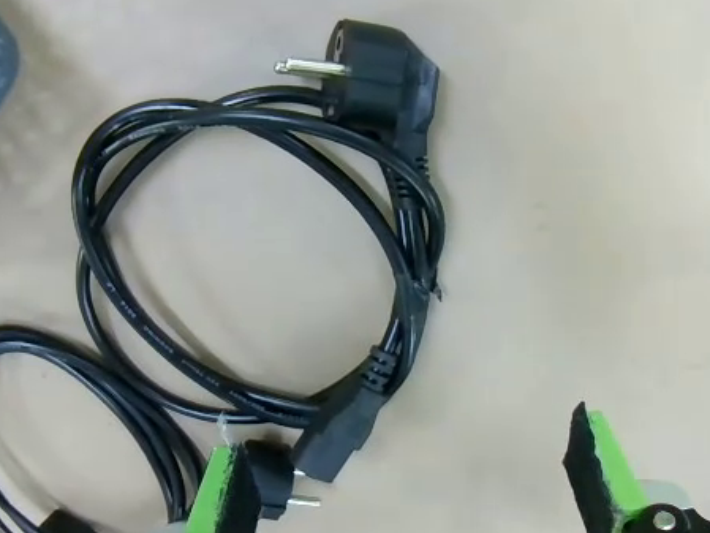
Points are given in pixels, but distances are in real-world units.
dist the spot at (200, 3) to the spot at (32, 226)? About 12.9 centimeters.
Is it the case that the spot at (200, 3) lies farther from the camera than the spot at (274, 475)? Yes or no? No.
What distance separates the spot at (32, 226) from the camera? About 24.0 centimeters.
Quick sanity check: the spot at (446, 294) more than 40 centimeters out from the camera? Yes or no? No.
